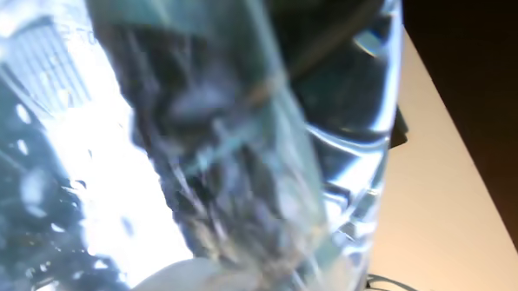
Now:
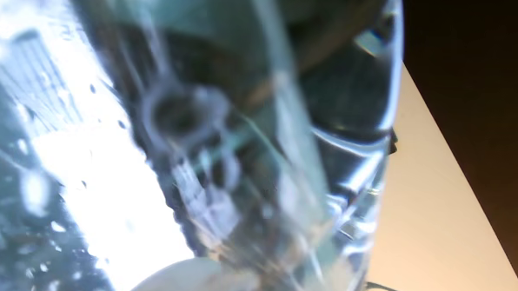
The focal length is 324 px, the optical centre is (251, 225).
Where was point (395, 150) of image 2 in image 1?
[404, 141]
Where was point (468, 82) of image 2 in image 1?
[482, 72]
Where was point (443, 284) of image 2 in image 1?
[450, 277]
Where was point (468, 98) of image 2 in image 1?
[481, 88]
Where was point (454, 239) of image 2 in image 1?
[462, 231]
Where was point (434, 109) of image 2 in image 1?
[446, 99]
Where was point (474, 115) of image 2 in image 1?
[487, 106]
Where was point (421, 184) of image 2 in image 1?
[431, 176]
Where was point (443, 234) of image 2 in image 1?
[452, 227]
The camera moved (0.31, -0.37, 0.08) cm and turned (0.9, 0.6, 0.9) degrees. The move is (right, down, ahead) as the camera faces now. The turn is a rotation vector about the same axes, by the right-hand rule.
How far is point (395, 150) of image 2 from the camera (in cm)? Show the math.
In image 1: (404, 141)
Lens distortion: small
With the camera's turn undone = (404, 141) rotated by (-0.9, -0.6, -0.9) degrees = (398, 144)
Shift in y = 144 - 150 = -6 px, too small to triangulate
Estimated depth ~ 24.3 cm
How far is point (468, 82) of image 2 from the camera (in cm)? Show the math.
In image 1: (482, 72)
Lens distortion: small
With the camera's turn undone = (482, 72) rotated by (-0.9, -0.6, -0.9) degrees = (473, 76)
Shift in y = 76 - 82 = -6 px, too small to triangulate
Estimated depth ~ 17.0 cm
